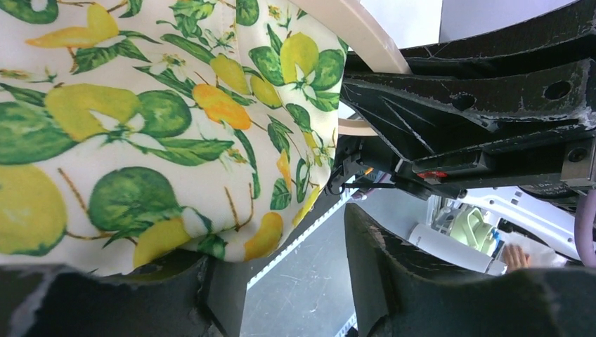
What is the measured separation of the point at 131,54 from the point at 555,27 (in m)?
0.168

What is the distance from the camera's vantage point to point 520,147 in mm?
134

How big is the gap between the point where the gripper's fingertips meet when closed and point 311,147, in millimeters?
31

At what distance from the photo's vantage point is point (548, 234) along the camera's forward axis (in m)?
0.361

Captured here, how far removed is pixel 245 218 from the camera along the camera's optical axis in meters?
0.105

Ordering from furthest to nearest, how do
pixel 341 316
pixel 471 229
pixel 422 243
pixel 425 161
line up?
1. pixel 471 229
2. pixel 422 243
3. pixel 341 316
4. pixel 425 161

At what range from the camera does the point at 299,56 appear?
0.161m

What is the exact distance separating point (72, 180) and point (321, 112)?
11.3cm

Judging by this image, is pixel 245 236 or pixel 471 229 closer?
pixel 245 236

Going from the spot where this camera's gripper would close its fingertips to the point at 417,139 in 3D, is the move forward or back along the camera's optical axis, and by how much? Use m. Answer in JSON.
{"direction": "forward", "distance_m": 0.034}

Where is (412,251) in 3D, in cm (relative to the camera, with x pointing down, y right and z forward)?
(2.3, 3.1, 8.5)

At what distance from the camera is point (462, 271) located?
0.218 feet

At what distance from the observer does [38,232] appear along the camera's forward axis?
0.078m

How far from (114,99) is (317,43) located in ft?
0.336

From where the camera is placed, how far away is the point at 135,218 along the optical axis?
0.090 metres

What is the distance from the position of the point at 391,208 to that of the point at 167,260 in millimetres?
595

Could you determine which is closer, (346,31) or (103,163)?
(103,163)

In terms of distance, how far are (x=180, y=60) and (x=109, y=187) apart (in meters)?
0.068

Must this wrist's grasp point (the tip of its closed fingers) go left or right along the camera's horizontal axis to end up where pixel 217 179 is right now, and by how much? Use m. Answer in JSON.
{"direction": "left", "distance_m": 0.027}

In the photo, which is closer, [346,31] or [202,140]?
[202,140]

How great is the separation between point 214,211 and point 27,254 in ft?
0.156

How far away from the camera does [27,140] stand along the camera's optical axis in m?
0.080

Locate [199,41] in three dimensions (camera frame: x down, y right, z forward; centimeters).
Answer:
(-6.0, -4.8, 14.1)

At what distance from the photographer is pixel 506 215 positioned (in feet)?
1.185

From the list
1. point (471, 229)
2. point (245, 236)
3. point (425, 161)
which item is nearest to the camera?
point (245, 236)

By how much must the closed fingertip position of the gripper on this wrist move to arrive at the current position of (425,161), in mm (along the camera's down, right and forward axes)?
(-24, 75, 31)

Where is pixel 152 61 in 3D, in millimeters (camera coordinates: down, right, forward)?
(-43, -60, 121)
